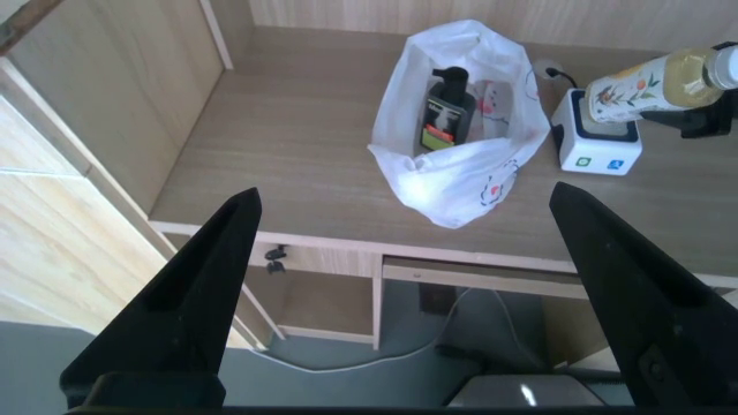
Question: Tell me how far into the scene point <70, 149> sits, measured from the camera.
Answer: Approximately 39.2 centimetres

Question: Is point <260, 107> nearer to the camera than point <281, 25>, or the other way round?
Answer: Point <260, 107>

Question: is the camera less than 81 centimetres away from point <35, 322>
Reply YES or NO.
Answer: NO

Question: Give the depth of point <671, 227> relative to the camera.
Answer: Approximately 51.2 centimetres

